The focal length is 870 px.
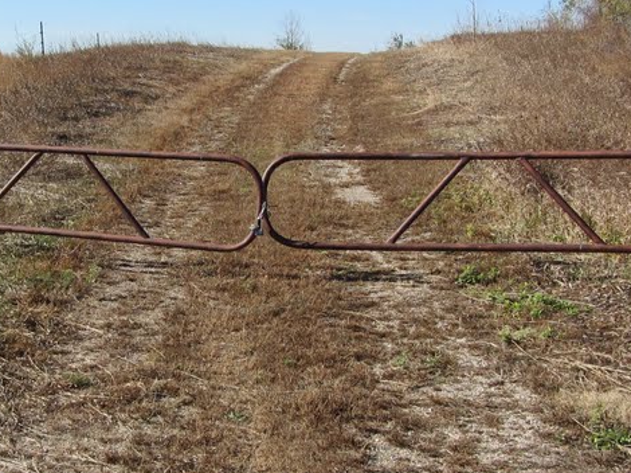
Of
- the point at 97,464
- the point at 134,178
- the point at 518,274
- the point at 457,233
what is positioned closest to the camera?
the point at 97,464

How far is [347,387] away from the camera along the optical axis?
4.94 meters

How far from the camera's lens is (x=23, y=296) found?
20.0ft

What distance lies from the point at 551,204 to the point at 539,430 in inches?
162

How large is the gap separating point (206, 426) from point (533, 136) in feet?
23.5

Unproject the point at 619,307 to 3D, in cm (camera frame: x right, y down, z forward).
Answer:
(202, 48, 628)

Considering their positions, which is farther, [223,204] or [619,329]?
[223,204]

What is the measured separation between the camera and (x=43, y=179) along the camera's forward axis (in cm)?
986

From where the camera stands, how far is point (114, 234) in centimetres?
727

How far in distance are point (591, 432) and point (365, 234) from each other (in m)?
3.92

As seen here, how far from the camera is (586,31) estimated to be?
25223mm

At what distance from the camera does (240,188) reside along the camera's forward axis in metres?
9.83

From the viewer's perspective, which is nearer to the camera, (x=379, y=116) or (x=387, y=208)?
(x=387, y=208)

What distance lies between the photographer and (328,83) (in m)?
20.1

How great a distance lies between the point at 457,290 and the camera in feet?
22.1

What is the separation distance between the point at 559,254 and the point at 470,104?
898cm

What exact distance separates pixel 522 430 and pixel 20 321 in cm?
320

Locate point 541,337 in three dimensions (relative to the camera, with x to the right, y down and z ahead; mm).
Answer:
(1400, 644, 5778)

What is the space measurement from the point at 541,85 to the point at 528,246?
9.62 meters

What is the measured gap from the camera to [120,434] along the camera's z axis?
14.2 feet

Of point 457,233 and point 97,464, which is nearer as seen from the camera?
point 97,464

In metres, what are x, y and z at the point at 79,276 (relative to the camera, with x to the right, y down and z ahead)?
(-1.86, 0.31, 6.68)

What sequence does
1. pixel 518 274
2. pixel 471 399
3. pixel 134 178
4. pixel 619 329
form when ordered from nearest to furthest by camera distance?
pixel 471 399 < pixel 619 329 < pixel 518 274 < pixel 134 178
